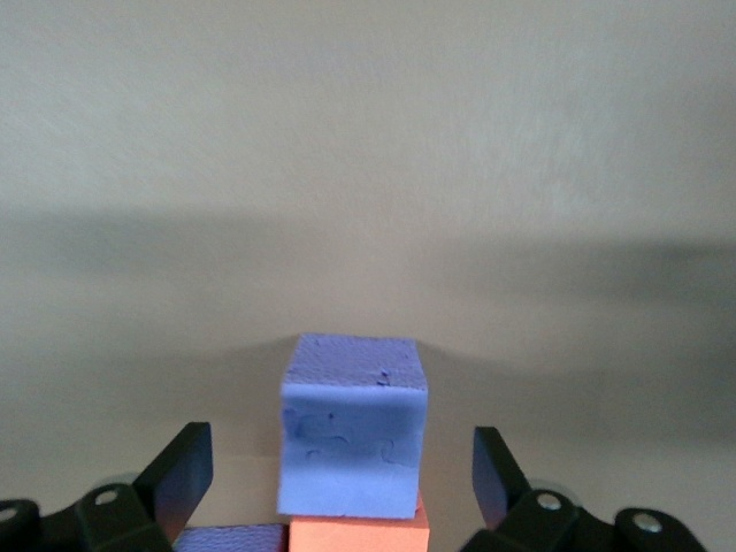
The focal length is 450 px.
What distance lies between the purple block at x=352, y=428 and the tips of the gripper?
8 mm in a straight line.
